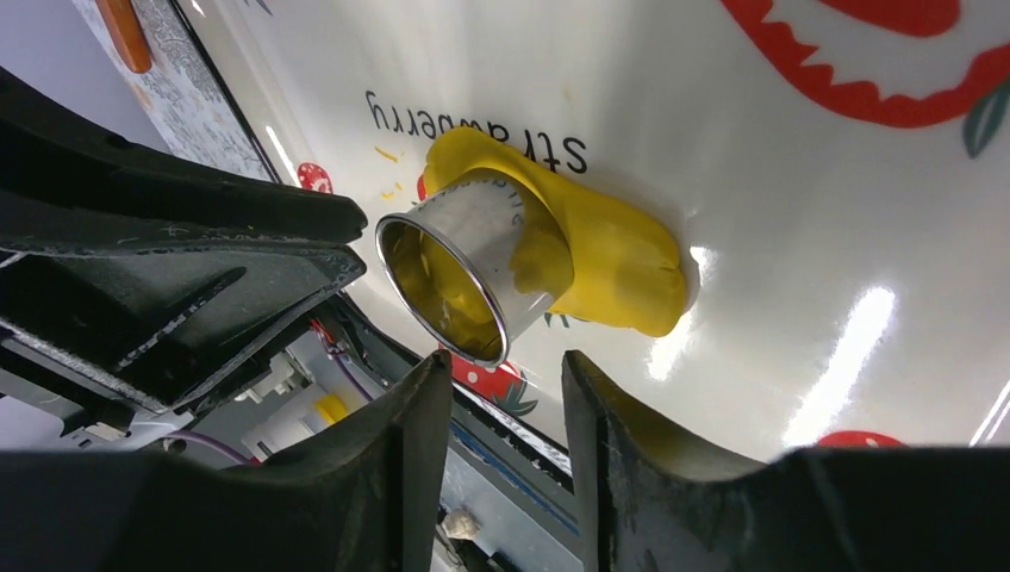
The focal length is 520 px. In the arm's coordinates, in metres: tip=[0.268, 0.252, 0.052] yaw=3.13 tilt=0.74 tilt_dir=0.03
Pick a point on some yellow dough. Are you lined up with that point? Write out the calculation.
Yellow dough: at (625, 292)
Where the gripper would land if lowered vertically: (583, 283)
Gap right in the picture ≈ 0.014 m
Gap up in the picture ≈ 0.007 m
Picture right, in the arm's axes = (cos(yaw), sin(yaw)) = (cos(3.13), sin(3.13)) = (-1.000, 0.012)
Picture up, in the arm's axes = (-sin(yaw), cos(yaw)) = (-0.012, -1.000)
Move = gap right · picture right + gap up · picture up = 0.014 · (-1.000, 0.012) + 0.007 · (-0.012, -1.000) = (-0.014, -0.007) m
Target = tip + move = (0.268, 0.252) + (-0.014, -0.007) = (0.254, 0.245) m
Distance to move = √((-0.014)² + (-0.007)²) = 0.016 m
Lined up (within 0.02 m)? 0.016 < 0.02, so yes
